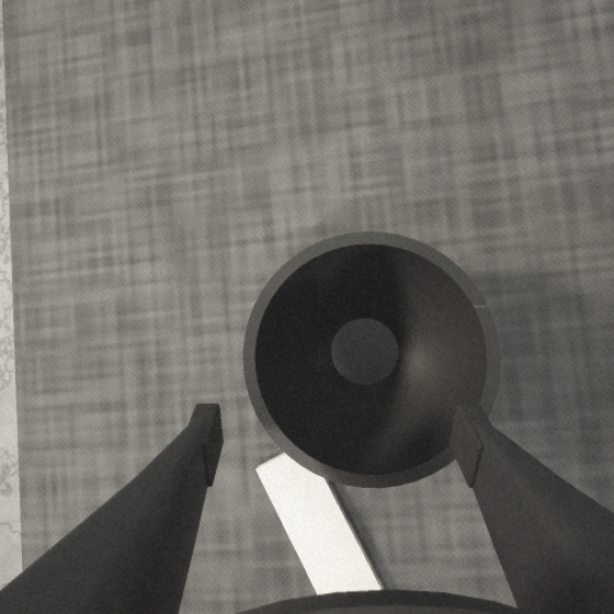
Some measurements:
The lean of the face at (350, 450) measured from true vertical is 20°.
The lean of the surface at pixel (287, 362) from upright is 32°.
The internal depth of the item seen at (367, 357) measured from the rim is 4.7 cm.
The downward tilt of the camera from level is 82°.
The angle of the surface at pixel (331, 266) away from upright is 19°.
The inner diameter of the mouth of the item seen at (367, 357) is 8.4 cm.
